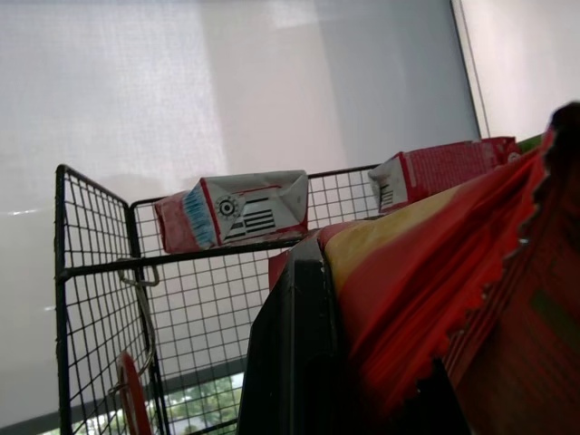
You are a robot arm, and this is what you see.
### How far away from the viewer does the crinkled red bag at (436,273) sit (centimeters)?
6.5 centimeters.

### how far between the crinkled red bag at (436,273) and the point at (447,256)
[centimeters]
0.4 centimeters.

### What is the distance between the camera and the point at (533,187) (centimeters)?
6.2 centimeters.

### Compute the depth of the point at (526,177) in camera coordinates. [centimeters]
6.5 centimeters.

